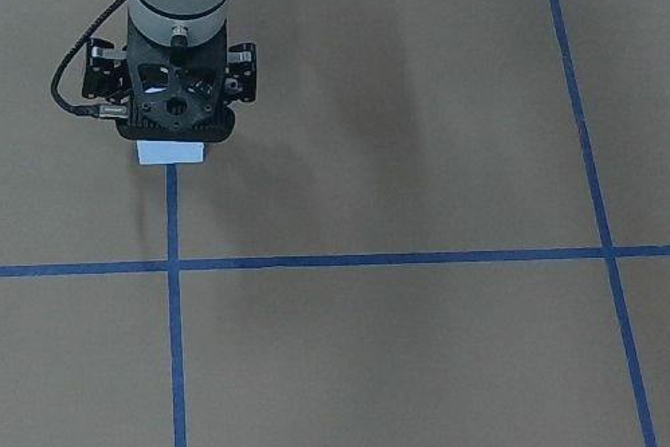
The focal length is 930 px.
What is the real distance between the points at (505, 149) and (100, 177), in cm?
39.0
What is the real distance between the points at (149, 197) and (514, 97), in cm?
37.6
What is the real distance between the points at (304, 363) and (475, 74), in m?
0.342
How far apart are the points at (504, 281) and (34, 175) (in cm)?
44.4
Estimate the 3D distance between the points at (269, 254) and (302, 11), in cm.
26.5
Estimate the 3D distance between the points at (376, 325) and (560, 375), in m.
0.165
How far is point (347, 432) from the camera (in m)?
0.781
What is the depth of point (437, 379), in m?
0.806
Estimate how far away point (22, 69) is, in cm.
90.9
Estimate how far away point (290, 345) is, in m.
0.809
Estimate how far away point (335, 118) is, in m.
0.904
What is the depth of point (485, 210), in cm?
87.3
